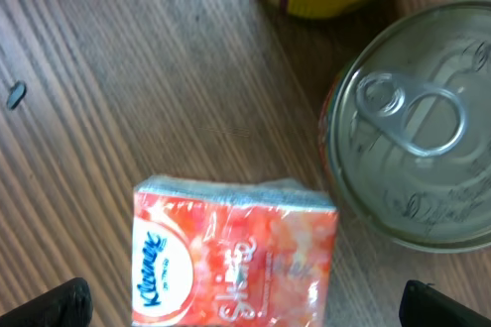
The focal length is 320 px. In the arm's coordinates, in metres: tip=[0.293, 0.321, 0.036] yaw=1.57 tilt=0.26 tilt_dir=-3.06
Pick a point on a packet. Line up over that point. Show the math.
Packet: pixel (232, 241)
Going straight down, the gripper lands at: (248, 238)
Error right in the image ≈ -0.005 m
Error up in the image ≈ 0.009 m
Image right, in the arm's axes = (cos(yaw), sin(yaw)) = (cos(1.57), sin(1.57)) = (0.001, 1.000)
Image up, in the arm's axes = (-sin(yaw), cos(yaw)) = (-1.000, 0.001)
Move = error right * image right + error up * image up = -0.005 * (0.001, 1.000) + 0.009 * (-1.000, 0.001) = (-0.009, -0.005) m
Goal = tip + move = (0.293, 0.321) + (-0.009, -0.005) = (0.284, 0.316) m
Length of the move = sqrt((-0.009)^2 + (-0.005)^2) = 0.010 m
Already lined up (within 0.02 m)? 0.010 < 0.02, so yes
